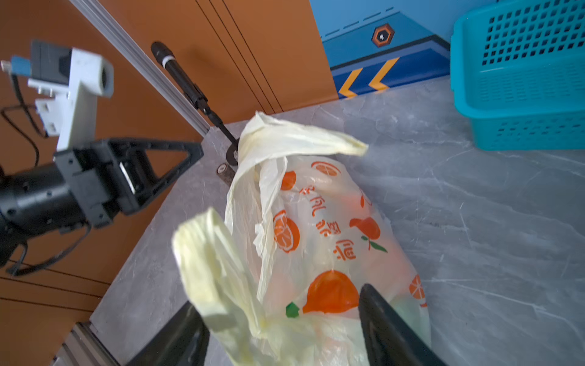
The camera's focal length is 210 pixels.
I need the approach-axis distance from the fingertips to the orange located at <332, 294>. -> ~6.6 cm.
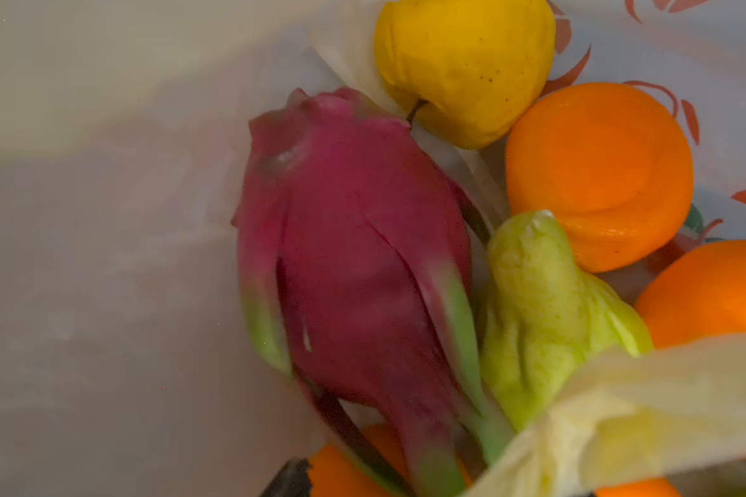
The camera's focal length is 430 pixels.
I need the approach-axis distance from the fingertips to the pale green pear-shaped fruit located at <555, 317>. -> ~4.4 cm.
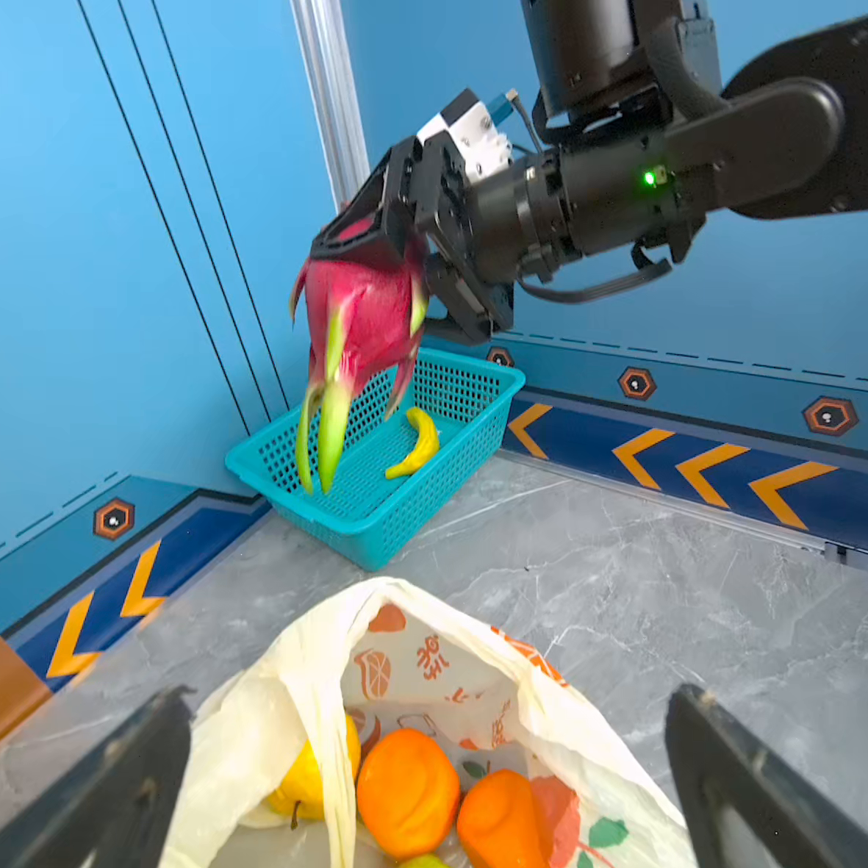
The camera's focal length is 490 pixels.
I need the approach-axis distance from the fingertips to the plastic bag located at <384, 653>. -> ~17.8 cm.
